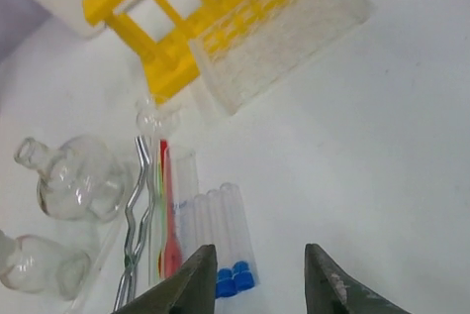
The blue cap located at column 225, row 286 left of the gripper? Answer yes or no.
yes
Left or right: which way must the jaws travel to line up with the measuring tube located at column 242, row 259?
left
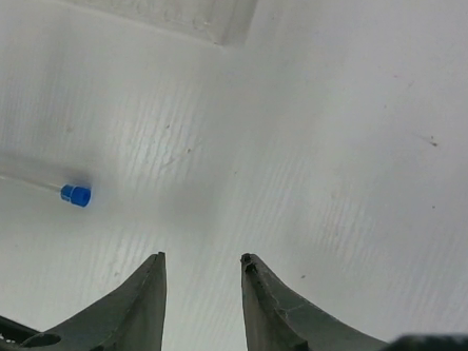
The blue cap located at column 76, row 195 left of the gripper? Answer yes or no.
yes
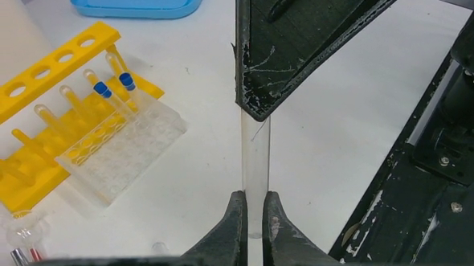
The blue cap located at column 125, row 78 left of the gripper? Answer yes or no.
yes
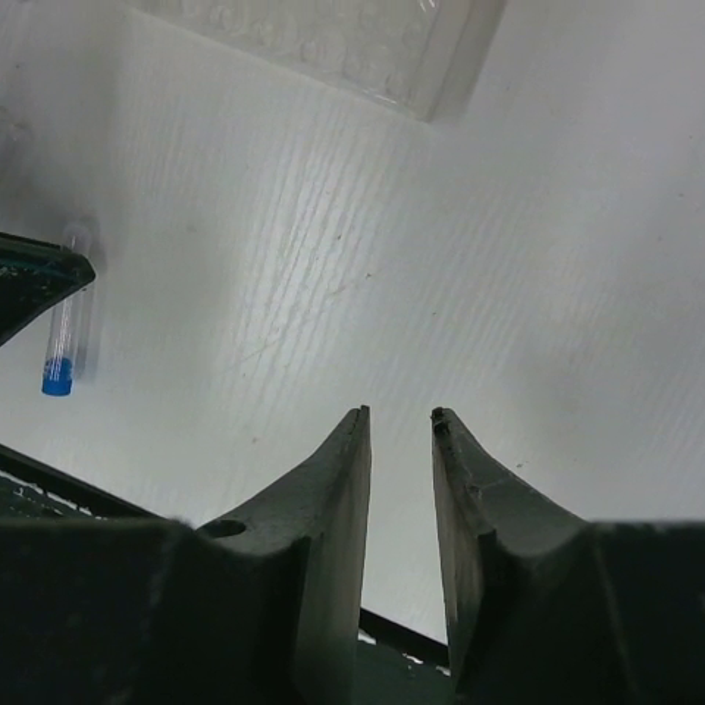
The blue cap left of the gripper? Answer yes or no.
yes
